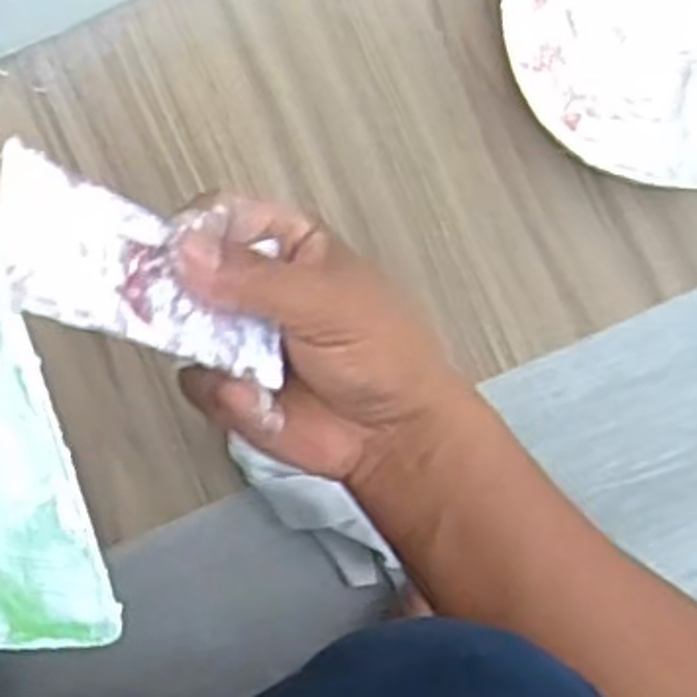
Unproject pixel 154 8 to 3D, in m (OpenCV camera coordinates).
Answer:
(-0.117, -0.205, 0.658)

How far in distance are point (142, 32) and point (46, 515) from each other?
0.41 meters

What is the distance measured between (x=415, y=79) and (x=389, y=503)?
0.32 meters

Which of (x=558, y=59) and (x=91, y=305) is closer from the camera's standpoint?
(x=91, y=305)

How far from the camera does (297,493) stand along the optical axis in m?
0.63

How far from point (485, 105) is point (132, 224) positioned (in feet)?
1.15

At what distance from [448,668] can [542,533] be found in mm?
138

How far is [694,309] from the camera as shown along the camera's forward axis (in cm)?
65.1

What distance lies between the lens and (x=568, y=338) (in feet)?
2.17

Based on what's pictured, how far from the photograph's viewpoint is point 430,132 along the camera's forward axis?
65.7 centimetres

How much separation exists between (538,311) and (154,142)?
0.820 ft

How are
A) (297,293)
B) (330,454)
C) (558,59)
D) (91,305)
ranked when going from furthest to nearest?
(558,59), (330,454), (297,293), (91,305)

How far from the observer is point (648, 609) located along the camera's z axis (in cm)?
41.9

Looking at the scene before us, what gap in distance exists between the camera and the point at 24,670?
644mm

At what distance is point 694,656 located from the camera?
416mm

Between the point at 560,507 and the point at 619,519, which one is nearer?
the point at 560,507

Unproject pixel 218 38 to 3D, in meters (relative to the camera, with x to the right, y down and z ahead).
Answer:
(-0.078, -0.186, 0.656)

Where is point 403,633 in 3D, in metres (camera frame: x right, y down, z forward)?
(0.015, 0.077, 0.310)

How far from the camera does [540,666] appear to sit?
300 mm

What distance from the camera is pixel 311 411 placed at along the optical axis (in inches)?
16.20

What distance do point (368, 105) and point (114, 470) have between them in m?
0.27

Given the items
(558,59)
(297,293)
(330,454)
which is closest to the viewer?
(297,293)

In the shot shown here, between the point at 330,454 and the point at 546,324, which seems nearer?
the point at 330,454
